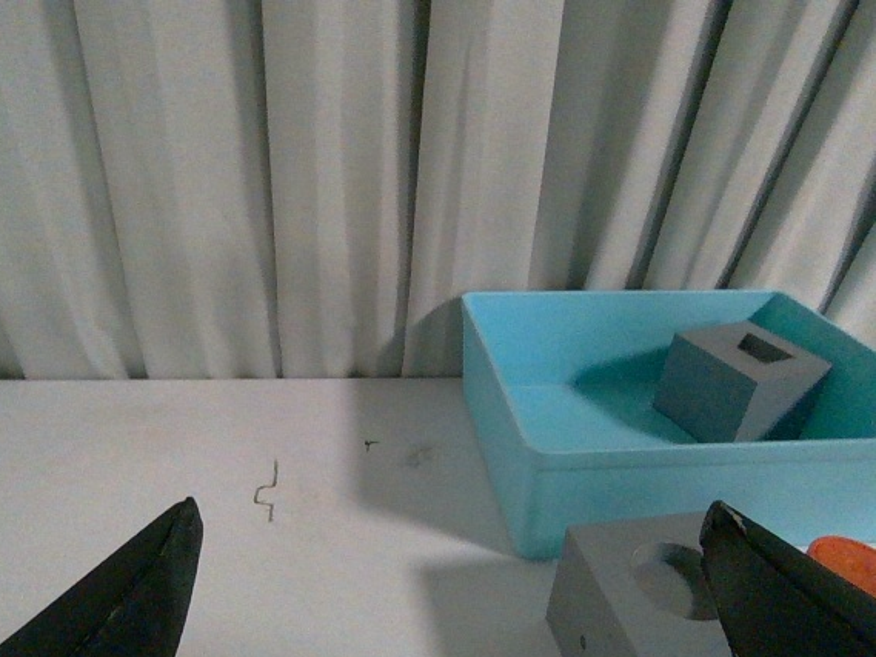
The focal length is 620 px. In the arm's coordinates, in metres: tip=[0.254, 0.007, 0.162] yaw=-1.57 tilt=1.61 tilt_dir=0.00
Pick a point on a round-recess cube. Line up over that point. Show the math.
Round-recess cube: at (645, 631)
Where the gripper would land: below the image
Offset right in the image ≈ 0.122 m
Offset up in the image ≈ 0.117 m
Image right, in the arm's axes = (cos(yaw), sin(yaw)) = (cos(-1.57), sin(-1.57)) = (0.001, -1.000)
Image up, in the arm's axes = (-sin(yaw), cos(yaw)) = (1.000, 0.001)
Move = offset right × image right + offset up × image up = 0.122 × (0.001, -1.000) + 0.117 × (1.000, 0.001) = (0.117, -0.122) m
New position = tip + move = (0.254, 0.007) + (0.117, -0.122) = (0.371, -0.115) m
Length of the move = √(0.117² + (-0.122)²) = 0.169 m
Lined up before moving (within 0.02 m)? 0.169 ≥ 0.02, so no
